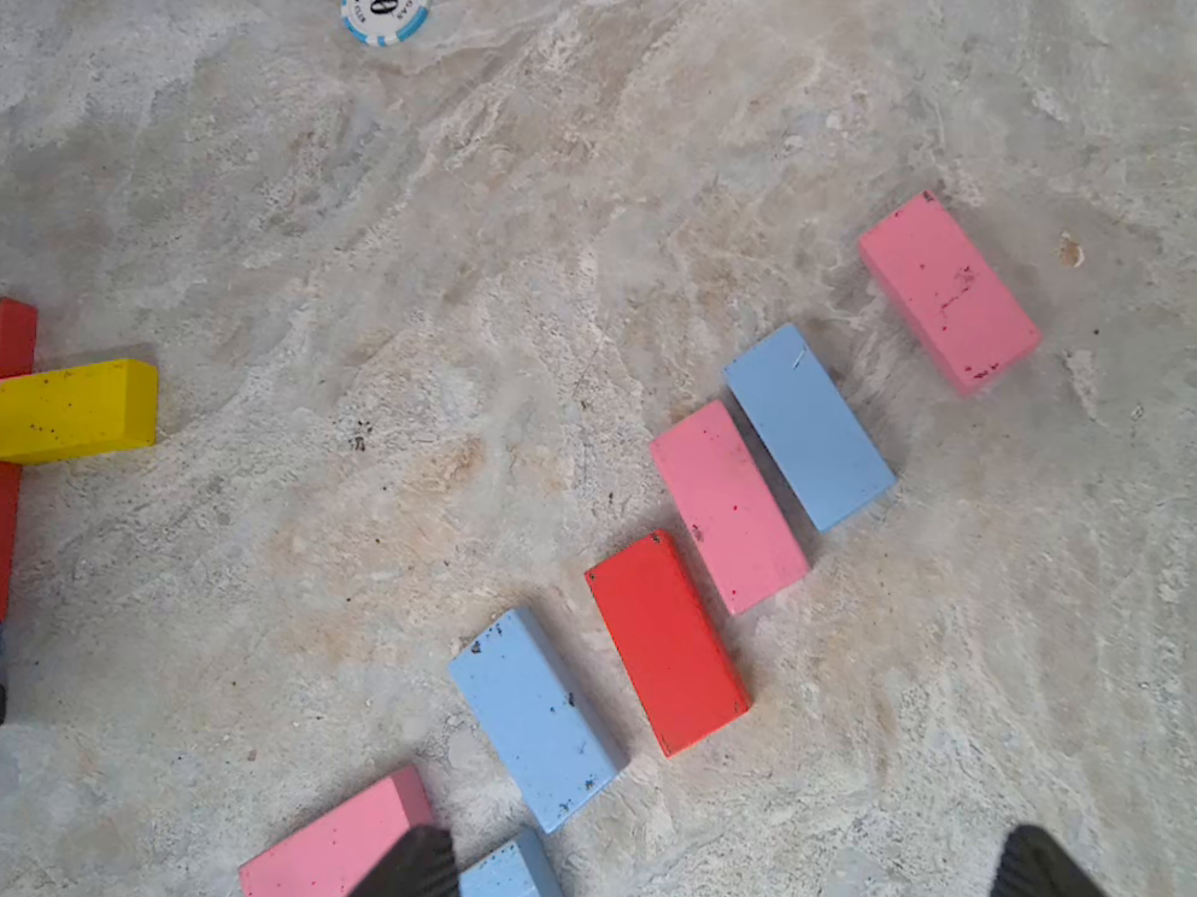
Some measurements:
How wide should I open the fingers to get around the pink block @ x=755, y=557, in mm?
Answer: 28 mm
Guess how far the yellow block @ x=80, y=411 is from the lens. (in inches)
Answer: 12.3 in
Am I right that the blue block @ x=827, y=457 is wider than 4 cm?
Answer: no
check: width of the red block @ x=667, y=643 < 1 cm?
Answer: no
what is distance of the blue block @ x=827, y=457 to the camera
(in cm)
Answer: 25.8 cm
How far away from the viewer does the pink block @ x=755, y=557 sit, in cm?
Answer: 25.7 cm
